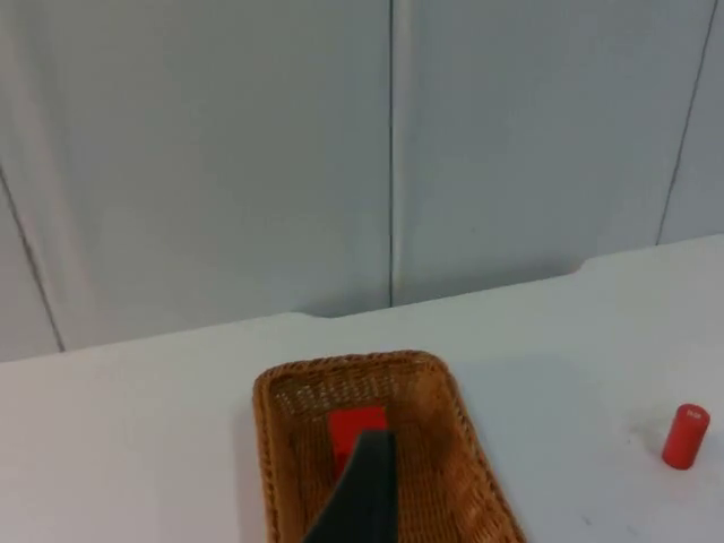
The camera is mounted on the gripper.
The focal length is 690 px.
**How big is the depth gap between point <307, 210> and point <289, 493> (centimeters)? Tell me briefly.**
Point <307, 210> sits 21 cm further back.

